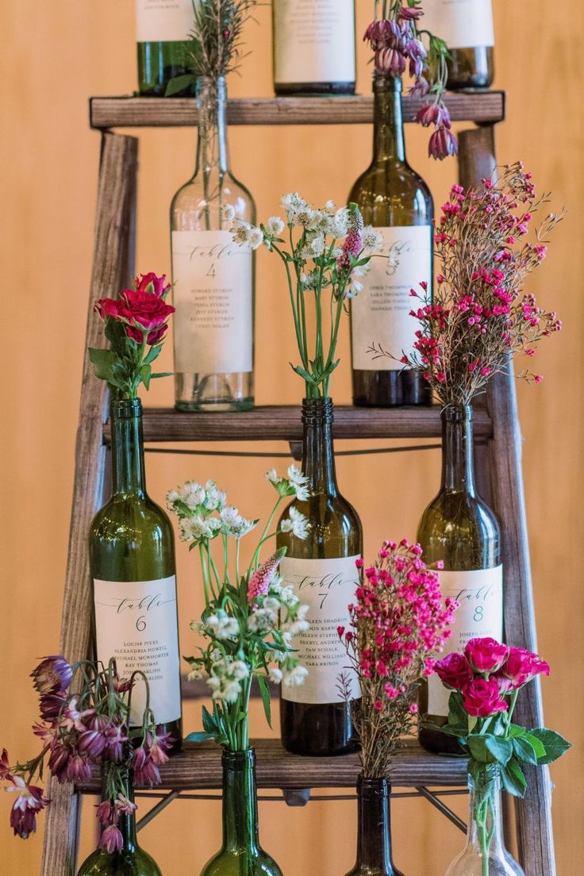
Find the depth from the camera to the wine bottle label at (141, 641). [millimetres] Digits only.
1340
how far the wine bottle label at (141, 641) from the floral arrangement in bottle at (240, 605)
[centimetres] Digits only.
11.9
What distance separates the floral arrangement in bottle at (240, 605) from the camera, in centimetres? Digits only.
126.8
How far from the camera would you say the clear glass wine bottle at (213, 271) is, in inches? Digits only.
55.8
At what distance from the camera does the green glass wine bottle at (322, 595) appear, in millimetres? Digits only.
1355
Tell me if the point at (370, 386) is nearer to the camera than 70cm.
no
